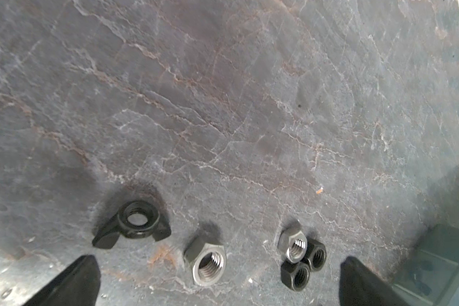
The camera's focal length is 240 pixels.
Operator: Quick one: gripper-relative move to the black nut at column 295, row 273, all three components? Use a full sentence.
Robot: To land the fingertips on the black nut at column 295, row 273, translate the gripper 6.1 cm to the right, 8.5 cm down and 5.8 cm forward.
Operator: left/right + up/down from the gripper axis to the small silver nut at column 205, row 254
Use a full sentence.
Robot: To center the small silver nut at column 205, row 254 on the tool axis, the gripper moves 0.5 cm to the left and 3.6 cm down.
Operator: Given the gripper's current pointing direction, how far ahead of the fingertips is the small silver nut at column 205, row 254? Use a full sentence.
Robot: Along the gripper's pointing direction, the small silver nut at column 205, row 254 lies ahead of the fingertips by 3.6 cm.
